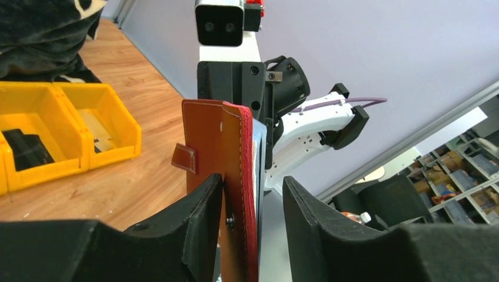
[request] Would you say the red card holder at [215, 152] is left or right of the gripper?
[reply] From what I can see, left.
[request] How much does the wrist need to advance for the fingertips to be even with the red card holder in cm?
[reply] 1.3 cm along the approach axis.
